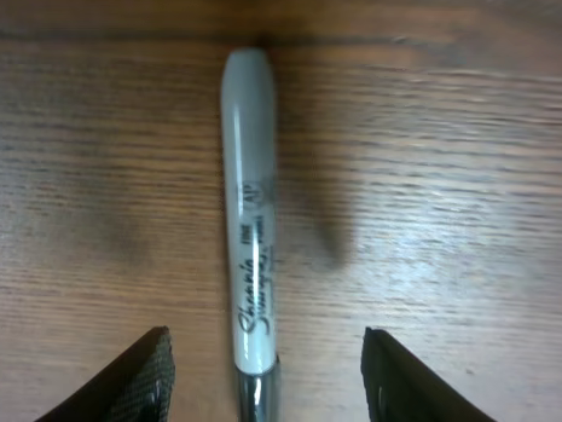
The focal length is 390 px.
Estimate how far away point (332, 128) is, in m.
0.09
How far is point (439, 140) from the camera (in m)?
0.09
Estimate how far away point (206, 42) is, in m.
0.08
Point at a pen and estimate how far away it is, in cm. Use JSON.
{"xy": [247, 79], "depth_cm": 7.7}
